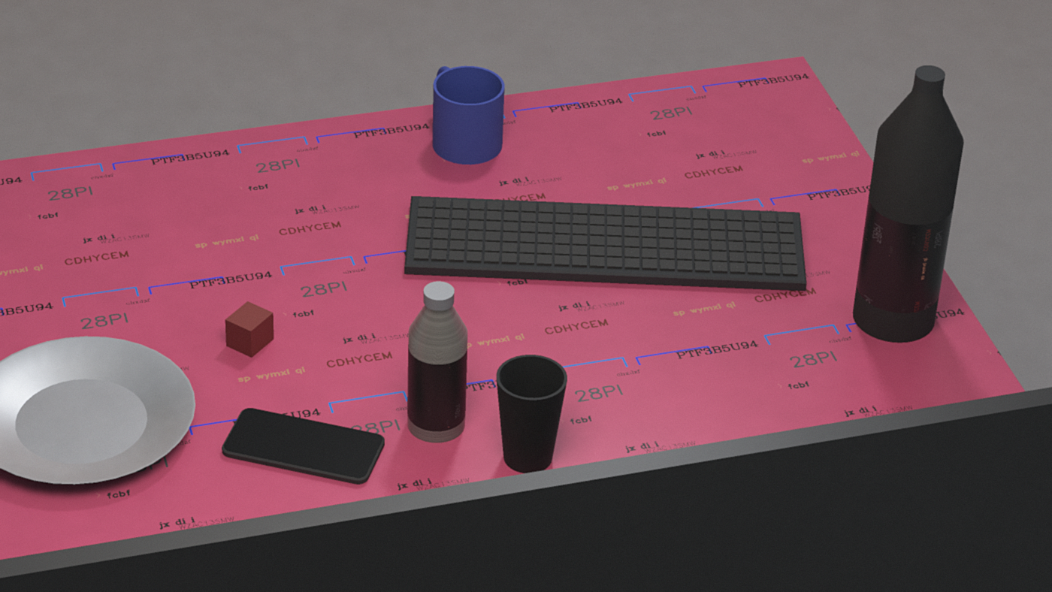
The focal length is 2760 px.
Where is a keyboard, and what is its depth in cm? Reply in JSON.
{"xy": [605, 243], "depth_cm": 301.4}
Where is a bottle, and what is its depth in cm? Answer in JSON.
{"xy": [437, 368], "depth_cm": 270.4}
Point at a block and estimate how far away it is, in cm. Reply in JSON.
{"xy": [249, 329], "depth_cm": 284.0}
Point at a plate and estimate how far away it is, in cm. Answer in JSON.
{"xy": [89, 409], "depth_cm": 277.8}
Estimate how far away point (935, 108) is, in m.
2.767
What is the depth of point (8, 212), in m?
3.043
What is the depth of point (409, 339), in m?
2.710
